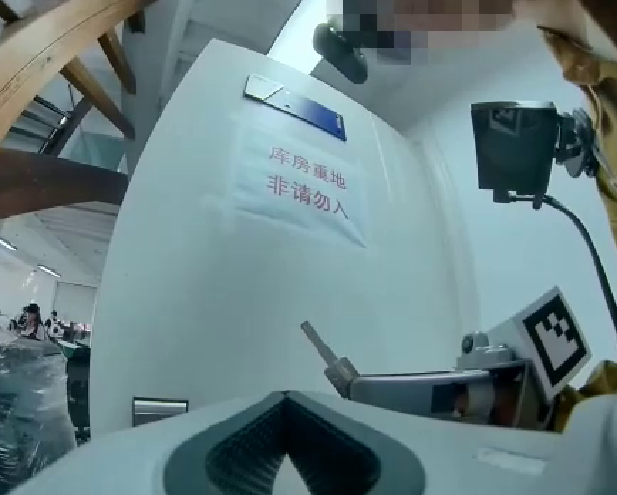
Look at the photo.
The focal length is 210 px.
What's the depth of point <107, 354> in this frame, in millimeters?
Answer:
182 millimeters
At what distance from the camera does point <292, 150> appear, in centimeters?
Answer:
48.2 centimeters
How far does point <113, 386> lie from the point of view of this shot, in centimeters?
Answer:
16.9 centimeters
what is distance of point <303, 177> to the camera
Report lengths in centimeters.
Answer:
46.3 centimeters
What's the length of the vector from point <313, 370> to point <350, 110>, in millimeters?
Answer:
811 millimeters
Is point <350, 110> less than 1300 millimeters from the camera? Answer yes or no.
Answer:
yes
